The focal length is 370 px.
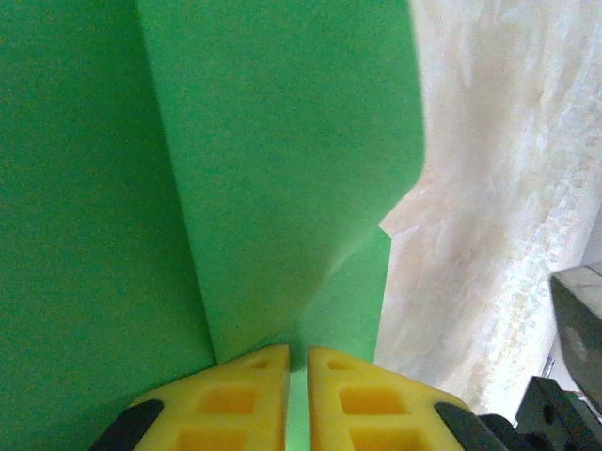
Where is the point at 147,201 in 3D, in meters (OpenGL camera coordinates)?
(-0.023, 0.004, -0.059)

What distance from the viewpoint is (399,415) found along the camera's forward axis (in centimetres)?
6.0

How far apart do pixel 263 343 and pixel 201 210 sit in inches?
1.50

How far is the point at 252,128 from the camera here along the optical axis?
0.068 m

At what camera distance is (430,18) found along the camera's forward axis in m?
0.098

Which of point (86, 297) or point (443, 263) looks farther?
point (443, 263)

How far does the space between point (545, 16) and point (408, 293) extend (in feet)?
0.431

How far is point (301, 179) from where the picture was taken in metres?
0.080

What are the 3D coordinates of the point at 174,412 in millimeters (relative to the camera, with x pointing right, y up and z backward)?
(-20, -30, -60)

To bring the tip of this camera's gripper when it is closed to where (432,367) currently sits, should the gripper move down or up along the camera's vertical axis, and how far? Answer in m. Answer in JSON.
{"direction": "down", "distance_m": 0.034}

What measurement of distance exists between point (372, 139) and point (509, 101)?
3.82 inches

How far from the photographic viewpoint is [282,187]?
77mm

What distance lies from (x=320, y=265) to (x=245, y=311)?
0.076ft

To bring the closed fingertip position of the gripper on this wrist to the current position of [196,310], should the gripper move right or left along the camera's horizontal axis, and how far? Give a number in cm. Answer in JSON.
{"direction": "left", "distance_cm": 2.0}

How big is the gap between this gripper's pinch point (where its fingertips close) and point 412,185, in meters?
0.063

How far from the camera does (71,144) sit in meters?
0.049

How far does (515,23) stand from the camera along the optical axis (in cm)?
13.6

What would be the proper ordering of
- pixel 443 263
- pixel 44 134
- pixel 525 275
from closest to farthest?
pixel 44 134 < pixel 443 263 < pixel 525 275

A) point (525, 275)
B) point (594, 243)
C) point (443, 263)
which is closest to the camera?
point (443, 263)

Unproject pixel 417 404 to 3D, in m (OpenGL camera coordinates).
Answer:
(0.021, -0.030, -0.063)

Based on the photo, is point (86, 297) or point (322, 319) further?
point (322, 319)

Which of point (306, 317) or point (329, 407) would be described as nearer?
point (329, 407)

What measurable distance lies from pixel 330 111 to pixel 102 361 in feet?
0.213

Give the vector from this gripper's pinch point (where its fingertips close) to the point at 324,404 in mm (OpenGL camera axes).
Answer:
(4, 4, 31)

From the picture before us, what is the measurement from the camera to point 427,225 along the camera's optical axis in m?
0.132

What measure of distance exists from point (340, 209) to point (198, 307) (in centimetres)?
4.2

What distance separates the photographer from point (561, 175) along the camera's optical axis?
0.259 m
